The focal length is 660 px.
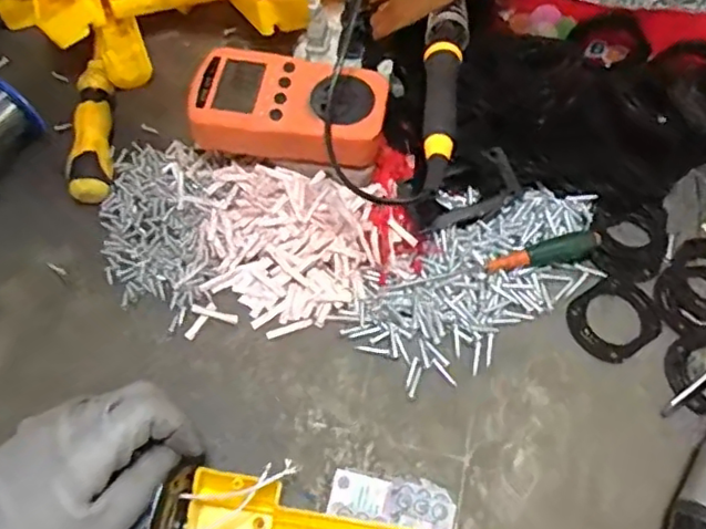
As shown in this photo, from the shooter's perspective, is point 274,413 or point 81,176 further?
point 81,176

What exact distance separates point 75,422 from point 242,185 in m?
0.20

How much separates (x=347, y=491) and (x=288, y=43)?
32.8 centimetres

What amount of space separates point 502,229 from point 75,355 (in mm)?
296

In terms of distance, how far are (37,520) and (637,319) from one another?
368 millimetres

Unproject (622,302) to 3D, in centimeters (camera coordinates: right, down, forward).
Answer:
(17.7, 2.5, 44.1)

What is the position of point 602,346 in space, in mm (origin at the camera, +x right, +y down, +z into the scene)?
(159, 53, 428)

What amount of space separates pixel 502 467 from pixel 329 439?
0.339ft

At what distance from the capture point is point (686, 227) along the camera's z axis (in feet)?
1.53

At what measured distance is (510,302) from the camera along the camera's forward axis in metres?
0.44

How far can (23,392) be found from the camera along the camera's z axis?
40.3 centimetres

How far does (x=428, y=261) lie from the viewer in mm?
439

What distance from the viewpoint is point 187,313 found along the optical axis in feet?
1.39

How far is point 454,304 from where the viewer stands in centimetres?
43.2

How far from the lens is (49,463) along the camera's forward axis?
0.31 metres

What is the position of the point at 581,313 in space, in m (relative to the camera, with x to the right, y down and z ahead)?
(0.149, 0.032, 0.436)

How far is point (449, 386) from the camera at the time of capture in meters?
0.41

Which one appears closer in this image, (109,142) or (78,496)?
(78,496)

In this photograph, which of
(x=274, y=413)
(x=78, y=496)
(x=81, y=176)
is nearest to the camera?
(x=78, y=496)

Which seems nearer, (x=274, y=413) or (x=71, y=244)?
(x=274, y=413)

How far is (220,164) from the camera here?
47.4 centimetres

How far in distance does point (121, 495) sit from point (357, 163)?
246 millimetres

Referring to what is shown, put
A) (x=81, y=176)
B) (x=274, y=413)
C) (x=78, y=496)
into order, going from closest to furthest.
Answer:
(x=78, y=496)
(x=274, y=413)
(x=81, y=176)
